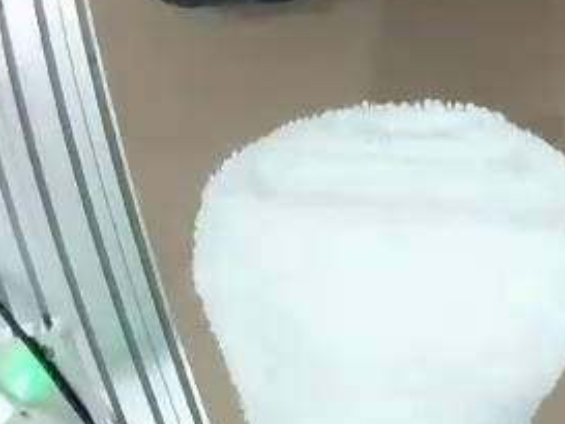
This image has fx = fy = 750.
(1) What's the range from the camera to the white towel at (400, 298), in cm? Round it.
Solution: Approximately 10 cm.
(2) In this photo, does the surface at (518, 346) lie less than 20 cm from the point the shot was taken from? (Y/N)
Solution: Y
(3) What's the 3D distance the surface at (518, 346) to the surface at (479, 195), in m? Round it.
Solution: About 0.02 m apart.
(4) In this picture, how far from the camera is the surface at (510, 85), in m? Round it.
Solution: I'd estimate 0.33 m.
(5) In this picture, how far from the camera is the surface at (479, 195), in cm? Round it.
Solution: 10 cm.
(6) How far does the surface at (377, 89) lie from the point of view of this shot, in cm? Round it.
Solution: About 33 cm.
